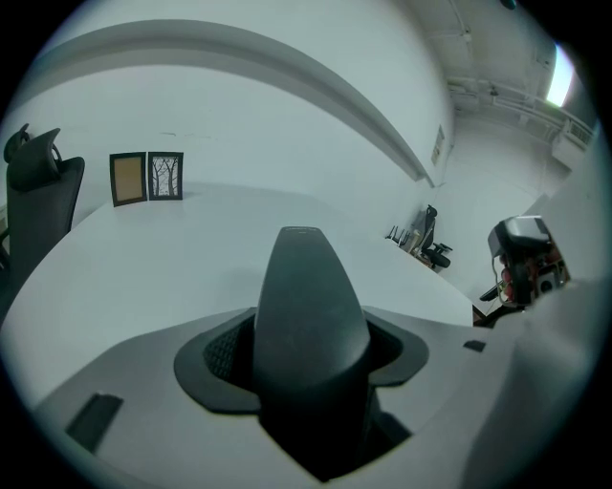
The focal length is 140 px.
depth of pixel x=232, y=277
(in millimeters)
196
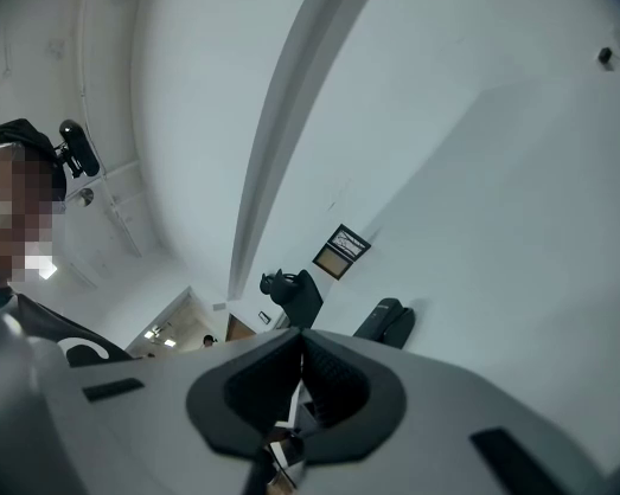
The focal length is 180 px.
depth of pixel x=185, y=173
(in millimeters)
1136
